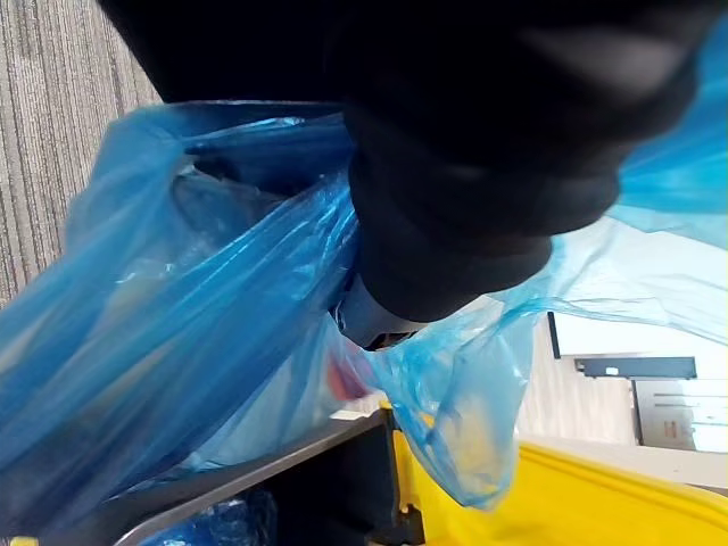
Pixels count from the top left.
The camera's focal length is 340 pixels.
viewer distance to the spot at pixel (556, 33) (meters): 0.039
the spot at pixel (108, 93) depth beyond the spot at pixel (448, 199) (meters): 0.483
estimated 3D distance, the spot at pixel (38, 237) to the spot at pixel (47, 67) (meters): 0.255
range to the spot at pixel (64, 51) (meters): 0.511
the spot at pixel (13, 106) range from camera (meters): 0.472
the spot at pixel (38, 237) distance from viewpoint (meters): 0.481
